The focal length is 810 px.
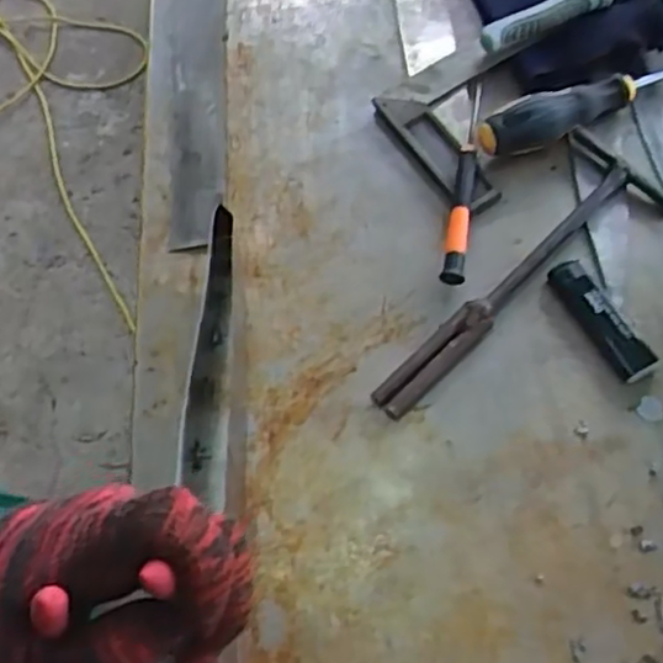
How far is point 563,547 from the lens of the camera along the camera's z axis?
0.42 meters

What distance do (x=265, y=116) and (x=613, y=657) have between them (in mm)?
396

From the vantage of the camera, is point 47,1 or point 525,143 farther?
point 47,1

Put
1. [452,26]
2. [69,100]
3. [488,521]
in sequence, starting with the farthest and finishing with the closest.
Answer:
[69,100] → [452,26] → [488,521]

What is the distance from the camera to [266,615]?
1.380 ft

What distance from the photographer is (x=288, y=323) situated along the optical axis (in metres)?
0.49

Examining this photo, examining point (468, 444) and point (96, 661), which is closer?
point (96, 661)

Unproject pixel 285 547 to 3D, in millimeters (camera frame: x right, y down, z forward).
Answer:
(-24, 115, 434)

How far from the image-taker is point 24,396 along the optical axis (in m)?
1.34

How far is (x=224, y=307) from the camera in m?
0.49

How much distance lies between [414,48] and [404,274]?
0.613 ft

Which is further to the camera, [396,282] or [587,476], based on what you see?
[396,282]

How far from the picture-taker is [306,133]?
1.805ft

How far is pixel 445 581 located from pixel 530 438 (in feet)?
0.29

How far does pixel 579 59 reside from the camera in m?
0.55

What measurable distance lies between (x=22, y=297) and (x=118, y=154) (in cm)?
32.5

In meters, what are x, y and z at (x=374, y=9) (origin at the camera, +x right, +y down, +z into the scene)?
(0.032, -0.244, 0.600)

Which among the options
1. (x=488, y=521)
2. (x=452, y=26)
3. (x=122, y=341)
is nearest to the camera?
(x=488, y=521)

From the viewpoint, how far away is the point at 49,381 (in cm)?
133.7

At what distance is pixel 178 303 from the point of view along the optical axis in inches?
20.06

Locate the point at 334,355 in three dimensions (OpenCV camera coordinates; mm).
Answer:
(2, 14, 480)

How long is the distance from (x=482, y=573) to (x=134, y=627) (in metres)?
0.20

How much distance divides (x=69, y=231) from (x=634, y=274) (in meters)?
1.18
